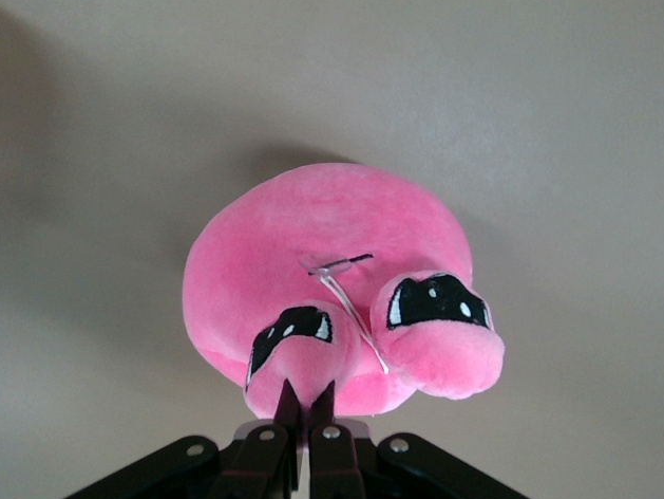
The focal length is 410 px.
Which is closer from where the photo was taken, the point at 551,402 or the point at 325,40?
the point at 325,40

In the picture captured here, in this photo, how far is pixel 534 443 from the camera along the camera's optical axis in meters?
0.437

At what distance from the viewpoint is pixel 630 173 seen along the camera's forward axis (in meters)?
0.354

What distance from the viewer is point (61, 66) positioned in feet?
1.183

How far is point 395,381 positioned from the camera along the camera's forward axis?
19.3cm

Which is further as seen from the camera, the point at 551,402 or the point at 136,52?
the point at 551,402

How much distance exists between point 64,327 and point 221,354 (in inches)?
11.73

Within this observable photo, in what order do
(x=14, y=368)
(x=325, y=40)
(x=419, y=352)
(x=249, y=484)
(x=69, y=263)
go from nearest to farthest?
(x=249, y=484) < (x=419, y=352) < (x=325, y=40) < (x=69, y=263) < (x=14, y=368)

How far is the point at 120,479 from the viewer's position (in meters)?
0.097

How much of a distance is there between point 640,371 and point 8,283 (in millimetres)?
654

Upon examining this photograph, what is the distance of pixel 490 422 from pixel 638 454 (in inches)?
6.45

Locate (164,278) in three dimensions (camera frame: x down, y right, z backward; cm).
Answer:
(2.9, -16.8, -41.1)

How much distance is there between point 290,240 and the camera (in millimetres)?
233

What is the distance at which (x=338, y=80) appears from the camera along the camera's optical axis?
0.349m

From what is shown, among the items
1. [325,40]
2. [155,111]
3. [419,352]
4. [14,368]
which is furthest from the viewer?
[14,368]

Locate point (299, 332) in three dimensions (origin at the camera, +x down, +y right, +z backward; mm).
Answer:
(33, -13, -164)

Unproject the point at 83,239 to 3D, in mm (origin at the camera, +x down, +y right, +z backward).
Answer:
(-10, -246, -405)

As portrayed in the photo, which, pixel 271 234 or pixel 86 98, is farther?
pixel 86 98

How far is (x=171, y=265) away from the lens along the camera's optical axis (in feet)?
1.334

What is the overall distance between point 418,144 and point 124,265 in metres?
0.309

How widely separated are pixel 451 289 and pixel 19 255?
43.9cm

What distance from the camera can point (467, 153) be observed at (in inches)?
14.13

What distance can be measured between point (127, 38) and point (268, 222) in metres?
0.241
